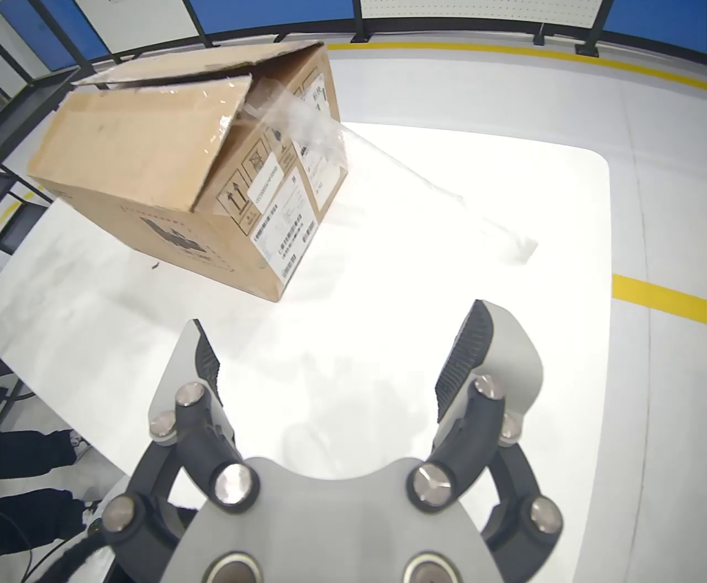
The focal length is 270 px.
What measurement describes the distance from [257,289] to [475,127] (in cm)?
151.2

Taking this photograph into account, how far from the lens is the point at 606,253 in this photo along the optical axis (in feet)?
0.93

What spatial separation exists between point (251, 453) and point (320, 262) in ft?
0.73

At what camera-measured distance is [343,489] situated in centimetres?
5.6

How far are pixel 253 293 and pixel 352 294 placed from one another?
0.12 metres

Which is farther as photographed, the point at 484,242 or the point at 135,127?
the point at 484,242

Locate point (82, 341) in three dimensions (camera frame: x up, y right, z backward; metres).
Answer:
(-0.064, -0.377, -0.366)

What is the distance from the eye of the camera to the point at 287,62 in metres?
0.24

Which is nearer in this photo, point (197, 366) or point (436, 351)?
point (197, 366)

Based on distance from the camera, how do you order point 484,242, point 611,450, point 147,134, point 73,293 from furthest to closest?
point 611,450 → point 73,293 → point 484,242 → point 147,134

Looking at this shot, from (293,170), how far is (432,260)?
0.19 meters

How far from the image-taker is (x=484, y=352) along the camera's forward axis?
80 millimetres

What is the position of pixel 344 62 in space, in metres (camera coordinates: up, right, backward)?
(1.669, -0.011, -1.797)

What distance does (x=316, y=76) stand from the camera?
0.26m

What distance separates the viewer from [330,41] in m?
1.94

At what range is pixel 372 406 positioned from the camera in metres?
0.27

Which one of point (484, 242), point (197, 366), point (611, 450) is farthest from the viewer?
point (611, 450)

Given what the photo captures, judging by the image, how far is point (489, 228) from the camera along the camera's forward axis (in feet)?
1.05

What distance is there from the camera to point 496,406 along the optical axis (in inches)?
2.75

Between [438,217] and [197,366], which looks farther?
[438,217]

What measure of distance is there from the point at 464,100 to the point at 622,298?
1264 millimetres

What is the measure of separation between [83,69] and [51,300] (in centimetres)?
65.3

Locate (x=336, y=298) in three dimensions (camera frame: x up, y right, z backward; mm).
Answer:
(-6, -12, -320)
